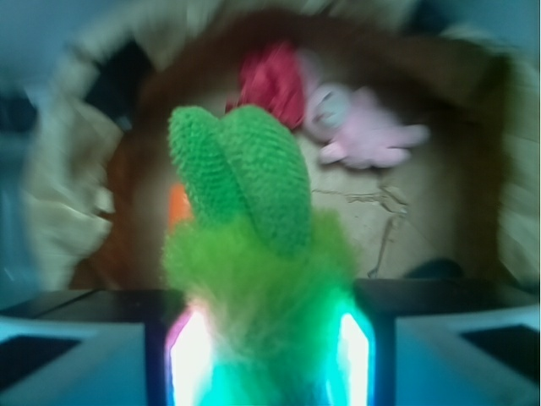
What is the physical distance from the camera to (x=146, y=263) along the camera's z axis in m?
0.215

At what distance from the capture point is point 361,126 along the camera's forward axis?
7.70 inches

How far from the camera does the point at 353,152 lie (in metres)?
0.197

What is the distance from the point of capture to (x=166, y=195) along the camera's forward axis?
213 millimetres

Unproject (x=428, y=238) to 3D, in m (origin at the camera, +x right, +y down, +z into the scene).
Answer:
(0.130, 0.023, 0.205)

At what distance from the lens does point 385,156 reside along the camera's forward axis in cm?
19.7

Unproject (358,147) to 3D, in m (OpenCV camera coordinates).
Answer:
(0.072, -0.042, 0.197)

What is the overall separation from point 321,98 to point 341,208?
0.265ft

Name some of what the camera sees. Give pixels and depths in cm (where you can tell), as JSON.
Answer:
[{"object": "red crinkled ball", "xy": [270, 80]}, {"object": "pink plush bunny", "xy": [363, 126], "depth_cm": 19.5}, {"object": "green animal", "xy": [254, 246]}, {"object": "brown paper bag", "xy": [59, 212]}]

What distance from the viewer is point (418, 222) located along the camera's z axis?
0.206 m

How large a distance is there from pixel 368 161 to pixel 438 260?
0.092 m

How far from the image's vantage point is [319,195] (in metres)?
0.211

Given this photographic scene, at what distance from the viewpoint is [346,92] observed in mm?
194
